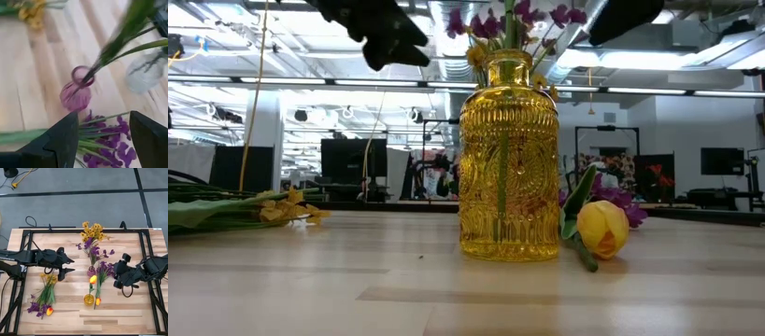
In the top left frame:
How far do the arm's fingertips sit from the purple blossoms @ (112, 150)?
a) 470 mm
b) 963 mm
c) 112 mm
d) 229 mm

d

